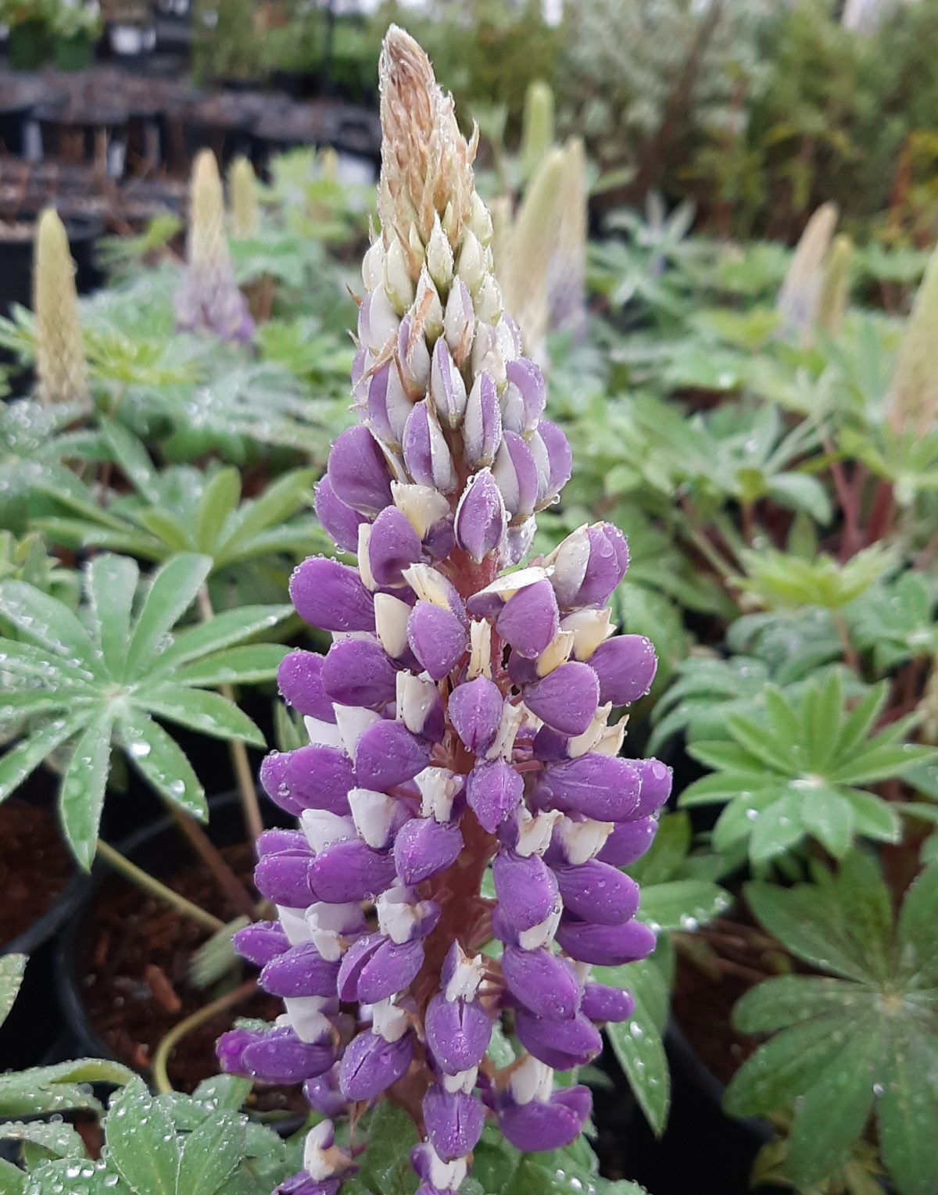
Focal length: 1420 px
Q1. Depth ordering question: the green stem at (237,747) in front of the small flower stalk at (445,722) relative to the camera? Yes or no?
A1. No.

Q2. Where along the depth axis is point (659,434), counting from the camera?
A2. Around 47.1 cm.

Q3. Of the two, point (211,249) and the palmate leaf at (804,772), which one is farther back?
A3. Point (211,249).

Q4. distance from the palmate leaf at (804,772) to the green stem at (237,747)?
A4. Around 14.6 cm.

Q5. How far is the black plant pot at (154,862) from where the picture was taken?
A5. Around 41.1 cm.

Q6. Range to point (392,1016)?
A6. Around 26.5 cm.

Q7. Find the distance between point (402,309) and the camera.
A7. Around 24.5 cm.

